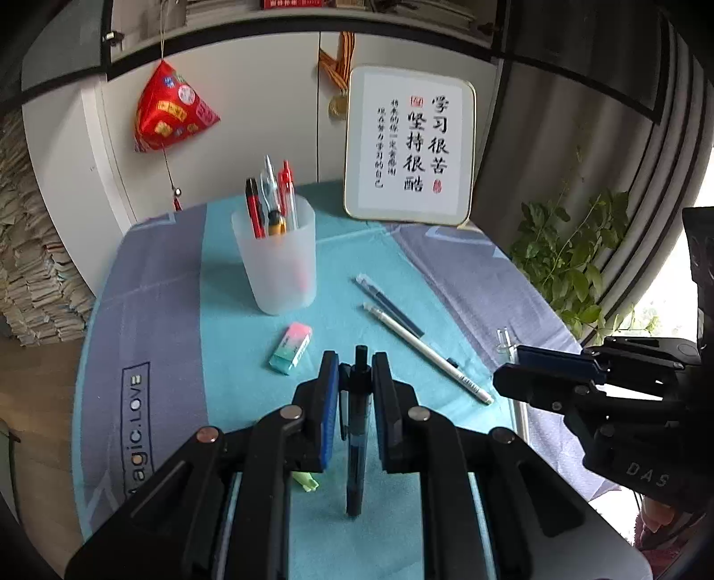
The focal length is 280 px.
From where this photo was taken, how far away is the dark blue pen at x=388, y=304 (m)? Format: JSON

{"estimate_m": 0.275}

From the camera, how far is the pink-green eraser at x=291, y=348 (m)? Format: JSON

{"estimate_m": 0.226}

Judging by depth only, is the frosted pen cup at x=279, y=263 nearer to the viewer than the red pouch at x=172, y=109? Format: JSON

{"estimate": true}

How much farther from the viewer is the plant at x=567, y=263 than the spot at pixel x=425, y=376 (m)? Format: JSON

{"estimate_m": 0.273}

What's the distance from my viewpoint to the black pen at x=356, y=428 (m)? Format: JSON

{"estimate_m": 0.112}

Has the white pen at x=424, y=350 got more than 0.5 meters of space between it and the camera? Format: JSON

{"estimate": false}

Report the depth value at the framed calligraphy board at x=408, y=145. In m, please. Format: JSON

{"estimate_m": 0.341}

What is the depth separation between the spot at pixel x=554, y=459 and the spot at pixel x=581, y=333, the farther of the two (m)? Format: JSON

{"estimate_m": 0.317}

